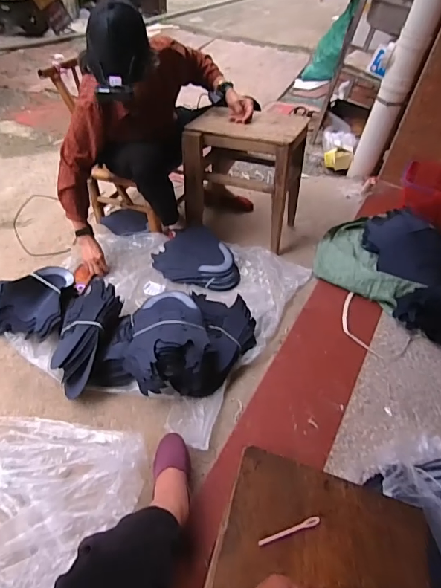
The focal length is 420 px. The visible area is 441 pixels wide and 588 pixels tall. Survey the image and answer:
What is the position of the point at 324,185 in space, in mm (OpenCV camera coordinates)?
(482, -508, 1938)

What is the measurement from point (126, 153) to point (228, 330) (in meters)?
0.613

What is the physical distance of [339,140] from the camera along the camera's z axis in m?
2.075

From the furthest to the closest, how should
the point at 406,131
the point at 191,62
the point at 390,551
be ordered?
the point at 406,131 > the point at 191,62 > the point at 390,551

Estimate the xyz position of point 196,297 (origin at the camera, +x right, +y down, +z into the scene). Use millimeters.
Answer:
(-71, 8, 1226)

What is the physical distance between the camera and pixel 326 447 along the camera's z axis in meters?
1.025

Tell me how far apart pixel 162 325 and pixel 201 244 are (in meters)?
0.500

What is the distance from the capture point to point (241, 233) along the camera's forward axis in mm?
1786

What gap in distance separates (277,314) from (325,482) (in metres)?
0.754

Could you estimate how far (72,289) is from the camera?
1.336m

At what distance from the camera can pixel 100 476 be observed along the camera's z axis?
866 mm

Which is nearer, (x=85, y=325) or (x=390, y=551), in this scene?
(x=390, y=551)

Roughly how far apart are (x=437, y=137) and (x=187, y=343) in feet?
4.661

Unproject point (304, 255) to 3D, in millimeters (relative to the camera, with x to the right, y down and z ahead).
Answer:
(302, -143, 1525)

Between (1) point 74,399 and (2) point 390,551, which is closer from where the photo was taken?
(2) point 390,551

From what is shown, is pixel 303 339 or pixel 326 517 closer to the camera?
pixel 326 517

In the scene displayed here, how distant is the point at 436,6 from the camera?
1.535 metres

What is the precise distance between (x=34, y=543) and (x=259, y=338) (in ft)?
2.313

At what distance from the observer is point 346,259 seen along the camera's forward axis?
4.647 ft

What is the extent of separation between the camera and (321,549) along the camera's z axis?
50.4 centimetres

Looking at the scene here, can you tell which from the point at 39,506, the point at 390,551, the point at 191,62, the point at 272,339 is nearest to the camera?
the point at 390,551

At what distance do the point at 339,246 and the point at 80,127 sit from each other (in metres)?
0.960

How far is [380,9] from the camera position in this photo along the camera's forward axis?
1888 millimetres
